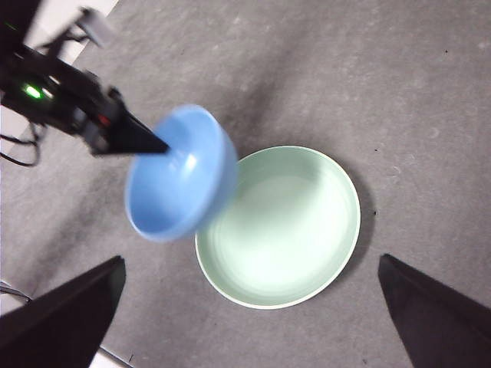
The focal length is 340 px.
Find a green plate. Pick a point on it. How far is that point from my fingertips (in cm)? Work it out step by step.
Where the fingertips would meet: pixel (254, 266), depth ≈ 12.3 cm
Green plate: pixel (280, 243), depth ≈ 39.7 cm
Forward = object depth − fingertip depth = 39.7 − 12.3 = 27.4 cm
Right of the fingertips ≈ 3.2 cm
Down from the fingertips ≈ 4.0 cm
Distance = √(forward² + right² + down²) = √(27.4² + 3.2² + 4.0²) = 27.9 cm
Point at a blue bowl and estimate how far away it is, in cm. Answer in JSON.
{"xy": [178, 188], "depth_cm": 42.9}
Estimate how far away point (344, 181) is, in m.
0.386
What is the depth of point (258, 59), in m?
0.573
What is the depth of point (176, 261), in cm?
44.8
